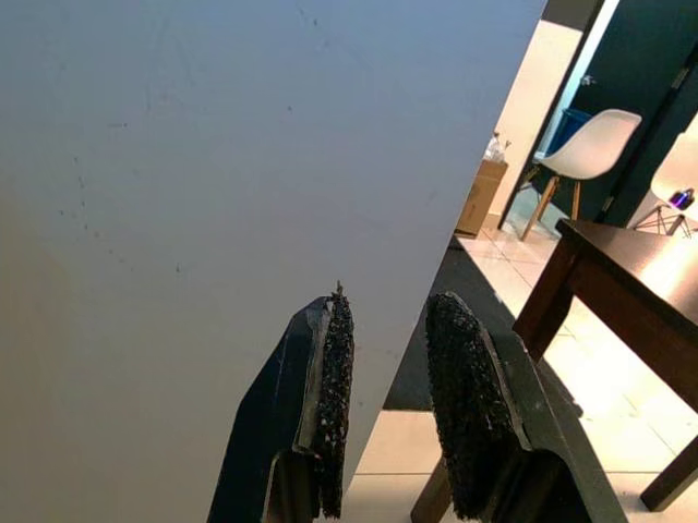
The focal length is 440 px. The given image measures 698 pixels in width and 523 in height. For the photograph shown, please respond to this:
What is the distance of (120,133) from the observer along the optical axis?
260mm

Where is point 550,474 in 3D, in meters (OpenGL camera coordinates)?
(0.031, -0.033, -0.066)

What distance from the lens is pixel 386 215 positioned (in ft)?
1.037

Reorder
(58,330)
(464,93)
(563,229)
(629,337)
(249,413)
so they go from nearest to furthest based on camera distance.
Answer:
(249,413) < (464,93) < (58,330) < (629,337) < (563,229)

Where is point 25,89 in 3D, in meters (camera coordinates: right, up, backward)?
(-0.181, 0.095, -0.240)

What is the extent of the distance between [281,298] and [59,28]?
214mm

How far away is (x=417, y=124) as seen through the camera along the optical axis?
0.932ft

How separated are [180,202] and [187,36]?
0.101 meters

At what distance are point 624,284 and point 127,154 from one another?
0.515m

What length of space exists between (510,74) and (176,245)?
251 mm

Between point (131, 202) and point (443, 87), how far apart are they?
21.4 centimetres

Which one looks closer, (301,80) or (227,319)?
(301,80)

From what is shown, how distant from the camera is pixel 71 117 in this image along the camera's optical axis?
0.251m

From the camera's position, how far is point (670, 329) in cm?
44.3

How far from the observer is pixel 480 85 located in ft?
0.909

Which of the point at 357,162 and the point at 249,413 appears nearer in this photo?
the point at 249,413

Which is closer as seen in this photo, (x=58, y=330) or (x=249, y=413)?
(x=249, y=413)

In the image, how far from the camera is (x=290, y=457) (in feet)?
0.217

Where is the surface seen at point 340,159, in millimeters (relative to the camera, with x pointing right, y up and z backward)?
(-6, 66, -289)

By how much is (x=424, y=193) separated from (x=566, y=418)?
25.1cm

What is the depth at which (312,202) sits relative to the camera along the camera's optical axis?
11.87 inches

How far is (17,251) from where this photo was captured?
289 millimetres

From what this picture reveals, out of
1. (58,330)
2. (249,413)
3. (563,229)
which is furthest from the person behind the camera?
(563,229)
